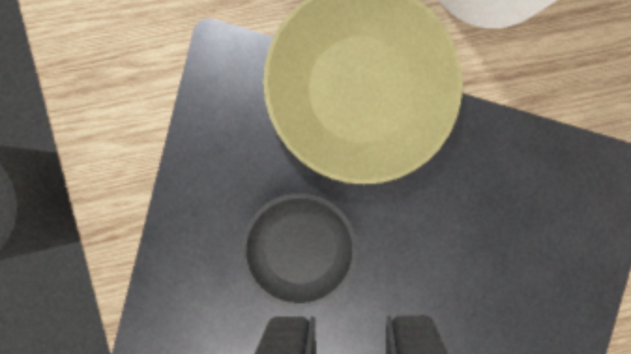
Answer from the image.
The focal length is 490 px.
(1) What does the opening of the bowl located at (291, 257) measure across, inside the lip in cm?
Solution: approx. 7.5 centimeters
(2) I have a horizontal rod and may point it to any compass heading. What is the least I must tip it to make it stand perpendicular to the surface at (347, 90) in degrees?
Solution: approx. 90 deg
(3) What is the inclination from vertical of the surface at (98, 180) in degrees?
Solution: approx. 90 deg
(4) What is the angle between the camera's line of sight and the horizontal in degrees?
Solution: approx. 89 deg
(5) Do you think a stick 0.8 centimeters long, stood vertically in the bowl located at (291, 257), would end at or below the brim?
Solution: yep
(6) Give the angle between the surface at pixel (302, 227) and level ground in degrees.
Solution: approx. 0 deg
